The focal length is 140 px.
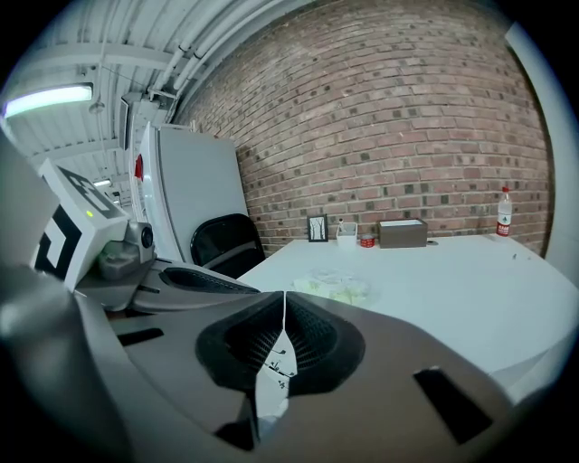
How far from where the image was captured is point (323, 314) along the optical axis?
0.068 m

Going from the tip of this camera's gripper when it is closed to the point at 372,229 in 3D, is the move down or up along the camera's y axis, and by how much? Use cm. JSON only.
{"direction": "up", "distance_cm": 4.3}

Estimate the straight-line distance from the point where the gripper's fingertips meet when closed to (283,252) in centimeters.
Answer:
59.1

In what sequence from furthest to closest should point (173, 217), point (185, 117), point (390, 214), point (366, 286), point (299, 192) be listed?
point (185, 117) > point (299, 192) > point (390, 214) > point (173, 217) > point (366, 286)

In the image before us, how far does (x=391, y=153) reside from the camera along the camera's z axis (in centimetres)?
47.8

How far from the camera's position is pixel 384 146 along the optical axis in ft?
1.591

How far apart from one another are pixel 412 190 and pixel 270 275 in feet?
2.339

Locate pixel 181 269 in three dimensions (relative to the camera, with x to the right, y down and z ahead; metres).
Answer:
(-0.091, 0.037, 0.097)

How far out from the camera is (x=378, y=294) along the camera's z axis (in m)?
0.290

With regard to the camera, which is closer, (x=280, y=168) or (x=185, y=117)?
(x=280, y=168)

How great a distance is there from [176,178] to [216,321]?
73.1 cm

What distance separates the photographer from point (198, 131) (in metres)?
1.104

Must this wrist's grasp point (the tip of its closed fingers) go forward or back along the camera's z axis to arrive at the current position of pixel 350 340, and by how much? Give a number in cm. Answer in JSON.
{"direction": "back", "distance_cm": 6.1}

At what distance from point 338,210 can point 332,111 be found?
1.669 feet

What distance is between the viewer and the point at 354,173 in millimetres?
591

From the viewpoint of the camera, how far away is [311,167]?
68.7 centimetres

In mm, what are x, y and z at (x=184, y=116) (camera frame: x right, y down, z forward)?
(-1347, -1445, 1215)

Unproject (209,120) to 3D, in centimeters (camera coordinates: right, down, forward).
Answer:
(-73.6, -100.2, 98.5)

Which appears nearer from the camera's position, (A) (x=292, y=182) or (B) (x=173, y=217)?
(B) (x=173, y=217)

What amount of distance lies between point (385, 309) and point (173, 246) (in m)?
0.793

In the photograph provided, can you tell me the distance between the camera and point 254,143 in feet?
2.686

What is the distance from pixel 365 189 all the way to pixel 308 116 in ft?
1.607

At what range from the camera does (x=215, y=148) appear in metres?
0.702

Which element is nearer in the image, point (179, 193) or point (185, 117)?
point (179, 193)

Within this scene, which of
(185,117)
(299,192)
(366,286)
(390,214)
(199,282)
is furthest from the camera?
(185,117)

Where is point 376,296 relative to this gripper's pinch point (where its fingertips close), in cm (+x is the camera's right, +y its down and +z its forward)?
(23.1, 12.1, 18.1)

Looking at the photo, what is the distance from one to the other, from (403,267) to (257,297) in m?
0.478
